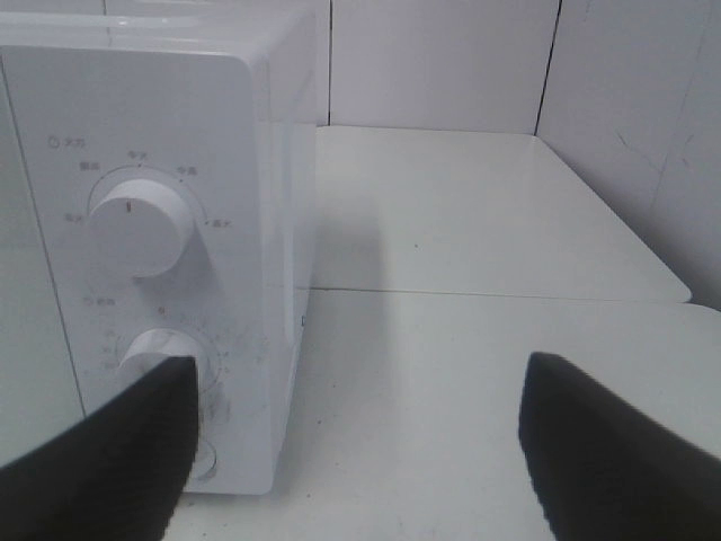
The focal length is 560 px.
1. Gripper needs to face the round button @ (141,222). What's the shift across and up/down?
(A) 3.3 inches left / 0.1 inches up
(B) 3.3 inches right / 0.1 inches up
A
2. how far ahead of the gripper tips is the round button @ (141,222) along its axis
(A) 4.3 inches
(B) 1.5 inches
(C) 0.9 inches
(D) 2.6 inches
A
